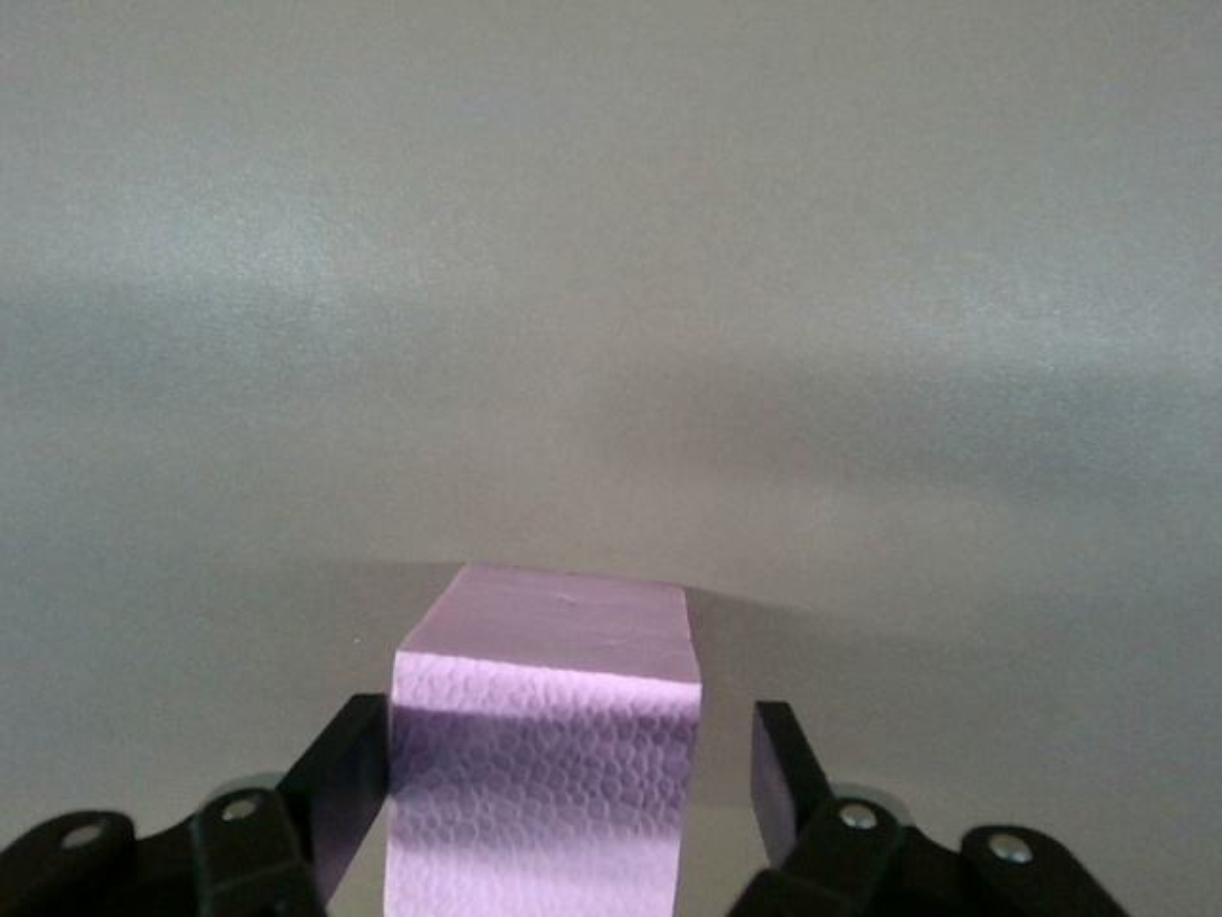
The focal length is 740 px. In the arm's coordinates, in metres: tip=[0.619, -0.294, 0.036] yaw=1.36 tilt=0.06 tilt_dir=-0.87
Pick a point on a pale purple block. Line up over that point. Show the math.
Pale purple block: pixel (545, 696)
Going straight down, the gripper lands at: (570, 746)
Gap right in the picture ~ -0.002 m
Gap up in the picture ~ 0.022 m
Picture right, in the arm's axes = (cos(yaw), sin(yaw)) = (cos(1.36), sin(1.36)) = (0.209, 0.978)
Picture up, in the arm's axes = (-sin(yaw), cos(yaw)) = (-0.978, 0.209)
Move = gap right * picture right + gap up * picture up = -0.002 * (0.209, 0.978) + 0.022 * (-0.978, 0.209) = (-0.022, 0.003) m
New position = tip + move = (0.619, -0.294) + (-0.022, 0.003) = (0.597, -0.291) m
Distance to move = sqrt((-0.022)**2 + 0.003**2) = 0.022 m
Already lined up (within 0.02 m)? 0.022 >= 0.02, so no
